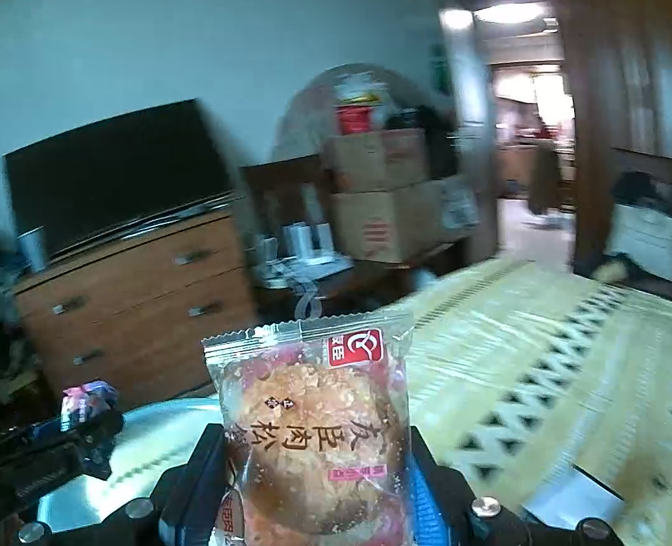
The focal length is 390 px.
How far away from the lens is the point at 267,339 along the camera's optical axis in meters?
0.113

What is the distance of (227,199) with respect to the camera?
4.527 ft

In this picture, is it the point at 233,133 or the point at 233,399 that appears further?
the point at 233,133

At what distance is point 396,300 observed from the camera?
1.705 m

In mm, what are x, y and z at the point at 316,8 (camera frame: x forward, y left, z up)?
(1749, 80, 1468)

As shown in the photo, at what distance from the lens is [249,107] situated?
160.9cm

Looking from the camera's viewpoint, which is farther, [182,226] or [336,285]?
[336,285]

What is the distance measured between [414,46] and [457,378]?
231.8 cm

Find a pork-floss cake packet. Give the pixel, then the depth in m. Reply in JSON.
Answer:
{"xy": [311, 452], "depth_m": 0.093}

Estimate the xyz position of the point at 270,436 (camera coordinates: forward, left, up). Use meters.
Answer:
(0.097, 0.018, -0.044)

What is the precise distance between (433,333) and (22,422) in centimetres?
122.2

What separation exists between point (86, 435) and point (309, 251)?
4.572 ft

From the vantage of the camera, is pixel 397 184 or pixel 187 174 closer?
pixel 187 174

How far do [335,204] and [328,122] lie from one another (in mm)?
442

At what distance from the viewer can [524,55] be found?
12.488ft

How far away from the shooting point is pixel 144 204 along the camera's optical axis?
1210 mm

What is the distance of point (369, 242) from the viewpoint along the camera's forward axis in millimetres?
1709

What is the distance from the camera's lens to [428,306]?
3.211 feet
